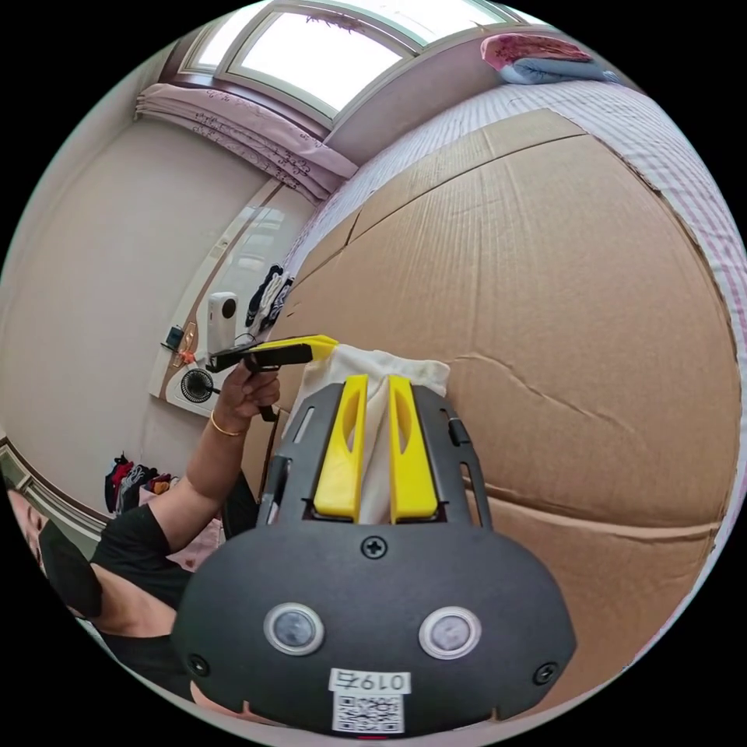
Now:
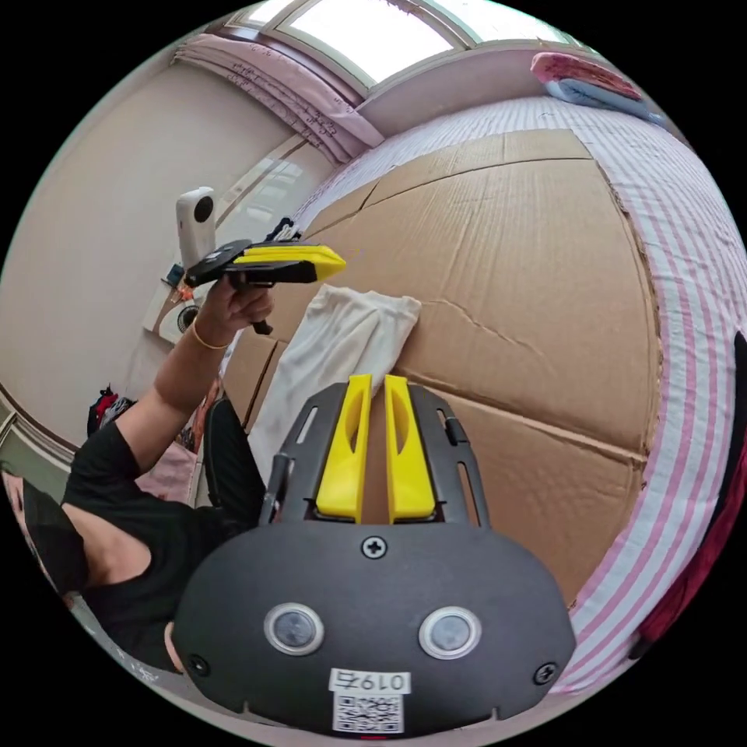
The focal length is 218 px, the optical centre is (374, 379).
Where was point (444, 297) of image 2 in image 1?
[477, 349]
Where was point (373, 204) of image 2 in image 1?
[359, 236]
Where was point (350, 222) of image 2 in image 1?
[338, 260]
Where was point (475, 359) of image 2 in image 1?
[542, 449]
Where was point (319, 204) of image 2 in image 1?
[306, 246]
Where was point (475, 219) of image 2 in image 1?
[488, 230]
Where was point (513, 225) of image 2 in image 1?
[541, 229]
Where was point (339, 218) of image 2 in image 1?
[327, 257]
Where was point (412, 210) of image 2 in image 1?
[404, 234]
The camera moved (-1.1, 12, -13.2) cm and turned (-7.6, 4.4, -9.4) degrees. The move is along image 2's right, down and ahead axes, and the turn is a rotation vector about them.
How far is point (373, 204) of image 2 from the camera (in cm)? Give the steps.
Same point in image 1: (359, 236)
Lens distortion: too large to triangulate
Depth by eye ≈ 102.2 cm
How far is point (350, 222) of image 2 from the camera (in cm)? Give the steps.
Same point in image 1: (338, 260)
Lens distortion: too large to triangulate
Depth by eye ≈ 110.6 cm
